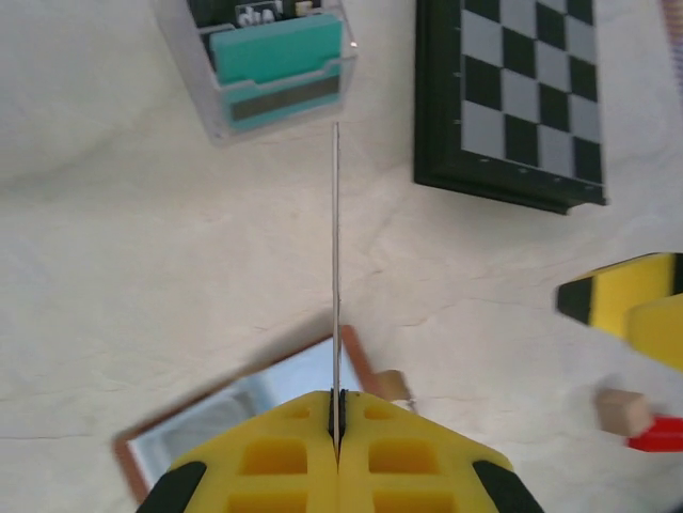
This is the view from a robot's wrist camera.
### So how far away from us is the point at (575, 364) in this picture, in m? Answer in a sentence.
From where the picture was taken, the point at (575, 364) is about 0.388 meters away.

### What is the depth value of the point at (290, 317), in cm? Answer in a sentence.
From where the picture was taken, the point at (290, 317) is about 28.6 centimeters away.

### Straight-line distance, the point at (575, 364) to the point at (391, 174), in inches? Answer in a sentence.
From the point at (575, 364) to the point at (391, 174) it is 9.9 inches.

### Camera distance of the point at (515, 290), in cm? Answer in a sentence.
Along the camera's viewing axis, the point at (515, 290) is 37.0 centimeters out.

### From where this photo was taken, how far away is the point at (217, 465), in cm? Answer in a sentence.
The range from the camera to the point at (217, 465) is 6.1 centimeters.

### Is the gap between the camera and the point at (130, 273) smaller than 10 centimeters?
No

